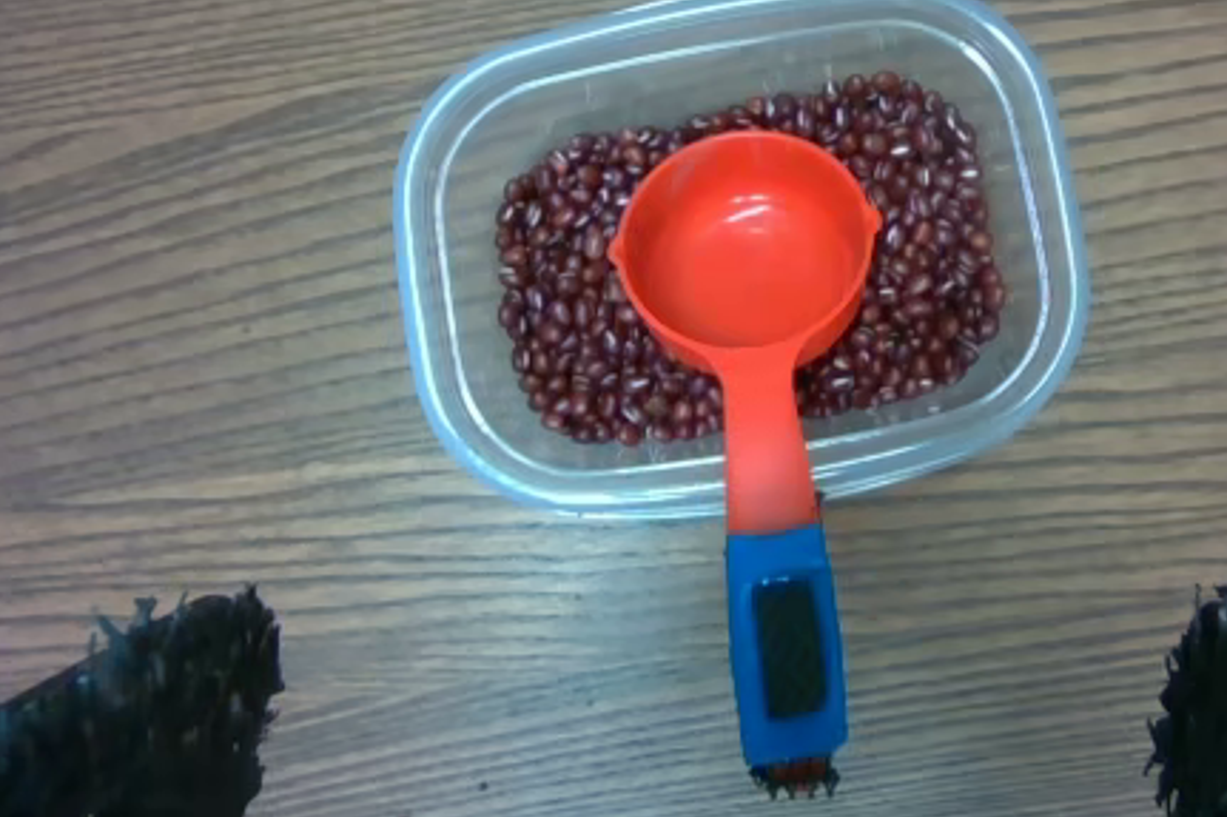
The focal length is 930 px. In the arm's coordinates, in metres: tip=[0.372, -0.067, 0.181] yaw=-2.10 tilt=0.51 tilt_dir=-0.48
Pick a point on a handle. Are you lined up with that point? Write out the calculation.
Handle: pixel (770, 456)
Going straight down, the gripper lands at: (749, 511)
Offset right in the image ~ 0.005 m
Offset up in the image ~ 0.012 m
Image right, in the arm's axes = (cos(yaw), sin(yaw)) = (cos(-2.10), sin(-2.10)) = (-0.505, -0.863)
Image up, in the arm's axes = (-sin(yaw), cos(yaw)) = (0.863, -0.505)
Move = offset right * image right + offset up * image up = 0.005 * (-0.505, -0.863) + 0.012 * (0.863, -0.505) = (0.008, -0.010) m
New position = tip + move = (0.372, -0.067) + (0.008, -0.010) = (0.380, -0.077) m
Distance to move = sqrt(0.008**2 + (-0.010)**2) = 0.013 m
Lined up (within 0.02 m)? 0.013 < 0.02, so yes
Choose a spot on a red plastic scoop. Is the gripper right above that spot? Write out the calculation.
Red plastic scoop: pixel (750, 226)
Going straight down, the gripper lands at: (749, 511)
Offset right in the image ~ -0.001 m
Offset up in the image ~ 0.071 m
Image right, in the arm's axes = (cos(yaw), sin(yaw)) = (cos(-2.10), sin(-2.10)) = (-0.505, -0.863)
Image up, in the arm's axes = (-sin(yaw), cos(yaw)) = (0.863, -0.505)
Move = offset right * image right + offset up * image up = -0.001 * (-0.505, -0.863) + 0.071 * (0.863, -0.505) = (0.062, -0.035) m
New position = tip + move = (0.372, -0.067) + (0.062, -0.035) = (0.434, -0.102) m
Distance to move = sqrt(0.062**2 + (-0.035)**2) = 0.071 m
Lined up (within 0.02 m)? 0.071 >= 0.02, so no
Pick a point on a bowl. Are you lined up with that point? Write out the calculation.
Bowl: pixel (661, 61)
Going straight down, the gripper lands at: (749, 511)
Offset right in the image ~ -0.022 m
Offset up in the image ~ 0.107 m
Image right, in the arm's axes = (cos(yaw), sin(yaw)) = (cos(-2.10), sin(-2.10)) = (-0.505, -0.863)
Image up, in the arm's axes = (-sin(yaw), cos(yaw)) = (0.863, -0.505)
Move = offset right * image right + offset up * image up = -0.022 * (-0.505, -0.863) + 0.107 * (0.863, -0.505) = (0.103, -0.035) m
New position = tip + move = (0.372, -0.067) + (0.103, -0.035) = (0.475, -0.102) m
Distance to move = sqrt(0.103**2 + (-0.035)**2) = 0.109 m
Lined up (within 0.02 m)? 0.109 >= 0.02, so no
